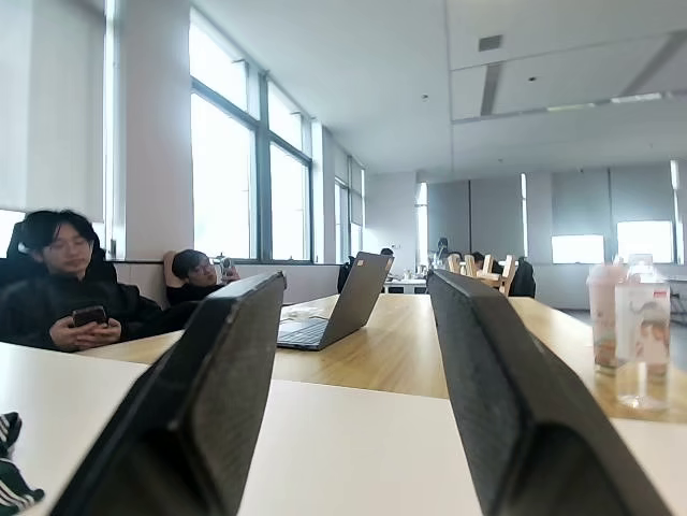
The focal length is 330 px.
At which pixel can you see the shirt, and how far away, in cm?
[14, 490], 24.2 cm

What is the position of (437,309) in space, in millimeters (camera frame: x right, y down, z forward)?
(26, 10, 93)

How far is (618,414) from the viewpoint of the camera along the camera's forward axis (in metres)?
0.38

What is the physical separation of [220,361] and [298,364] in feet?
1.85

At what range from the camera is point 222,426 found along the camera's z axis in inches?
2.50

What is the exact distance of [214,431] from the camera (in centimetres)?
6.1

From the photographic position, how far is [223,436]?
64 millimetres

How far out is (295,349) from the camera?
708mm

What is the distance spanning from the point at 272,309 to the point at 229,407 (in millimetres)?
30

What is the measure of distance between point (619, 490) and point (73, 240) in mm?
1466

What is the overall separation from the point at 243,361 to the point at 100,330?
1.09 m

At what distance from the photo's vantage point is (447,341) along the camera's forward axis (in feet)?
0.28

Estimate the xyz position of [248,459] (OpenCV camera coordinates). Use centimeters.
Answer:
(-2.3, 4.3, 7.5)

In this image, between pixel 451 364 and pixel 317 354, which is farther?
pixel 317 354

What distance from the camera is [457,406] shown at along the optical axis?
78 millimetres

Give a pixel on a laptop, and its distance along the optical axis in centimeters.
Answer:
[349,300], 77.2 centimeters

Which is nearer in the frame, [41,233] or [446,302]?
[446,302]

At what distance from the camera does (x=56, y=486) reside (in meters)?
0.27

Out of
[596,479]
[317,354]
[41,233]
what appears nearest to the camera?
[596,479]

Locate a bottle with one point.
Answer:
(641, 345)
